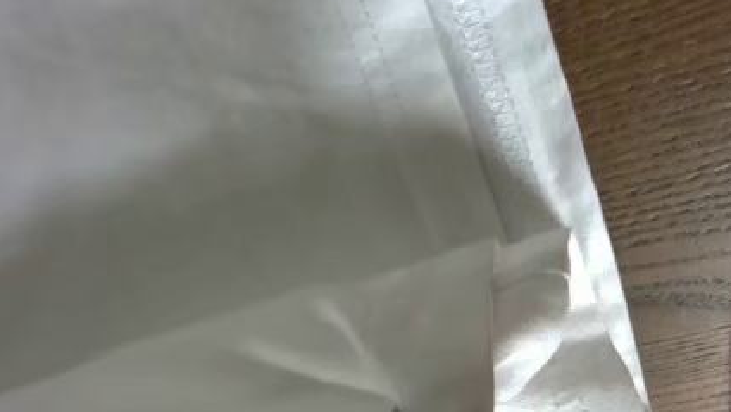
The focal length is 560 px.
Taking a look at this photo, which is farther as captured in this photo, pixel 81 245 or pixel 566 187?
pixel 81 245

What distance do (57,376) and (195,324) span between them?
58mm

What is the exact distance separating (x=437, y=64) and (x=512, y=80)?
18mm

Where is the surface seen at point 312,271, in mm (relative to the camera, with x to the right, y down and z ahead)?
(-14, 18, 159)

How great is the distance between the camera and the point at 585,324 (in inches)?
5.51

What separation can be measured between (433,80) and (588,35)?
3.7 cm

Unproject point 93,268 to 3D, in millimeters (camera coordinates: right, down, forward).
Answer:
(-81, 19, 178)

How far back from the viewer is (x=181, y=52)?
0.490 ft

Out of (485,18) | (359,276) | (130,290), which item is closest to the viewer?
(485,18)

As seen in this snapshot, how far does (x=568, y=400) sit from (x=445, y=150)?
3.02 inches

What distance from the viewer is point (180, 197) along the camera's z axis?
16.4 centimetres

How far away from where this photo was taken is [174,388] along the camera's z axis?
181 millimetres

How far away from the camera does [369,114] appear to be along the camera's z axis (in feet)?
0.463

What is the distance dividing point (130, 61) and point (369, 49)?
0.064 metres

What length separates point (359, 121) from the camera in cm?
14.2

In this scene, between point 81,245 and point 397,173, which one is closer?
point 397,173

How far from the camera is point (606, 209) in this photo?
5.22 inches

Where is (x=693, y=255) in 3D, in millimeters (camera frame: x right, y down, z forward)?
(82, 12, 130)

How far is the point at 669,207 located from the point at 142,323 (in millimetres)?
155

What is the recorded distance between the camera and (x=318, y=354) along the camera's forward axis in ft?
0.540

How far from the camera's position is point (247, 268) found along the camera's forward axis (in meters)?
0.164

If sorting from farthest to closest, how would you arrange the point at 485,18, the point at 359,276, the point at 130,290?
the point at 130,290, the point at 359,276, the point at 485,18
